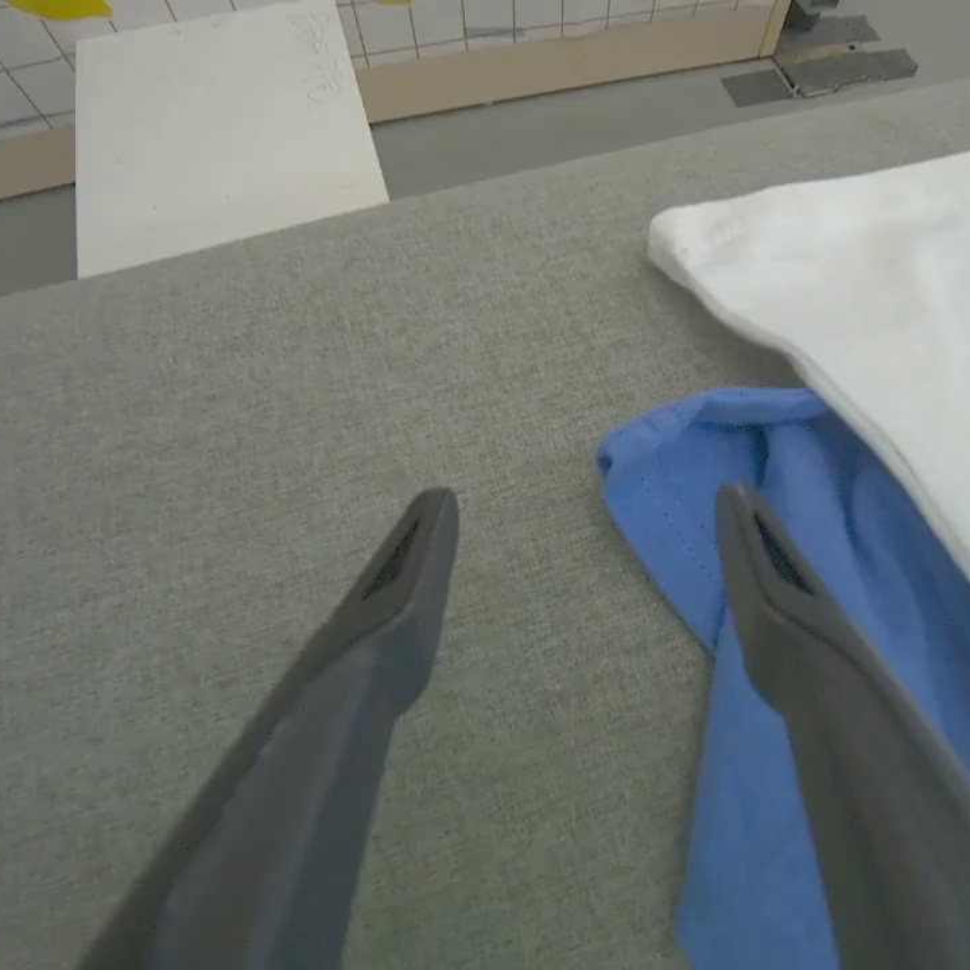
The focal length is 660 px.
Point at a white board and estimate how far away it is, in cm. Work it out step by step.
Pixel: (221, 123)
Endpoints: (76, 161), (357, 91)
Apparent size = √((357 − 76)² + (161 − 91)²) = 290 px
Physical size ≈ 22.0 cm
Distance from the camera = focal length × physical size / apparent size = 660 × 22.0 / 290 = 50.1 cm
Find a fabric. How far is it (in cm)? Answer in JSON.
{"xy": [765, 439], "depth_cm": 16.3}
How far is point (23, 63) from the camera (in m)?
0.539
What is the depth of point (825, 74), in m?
0.769
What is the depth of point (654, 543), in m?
0.150
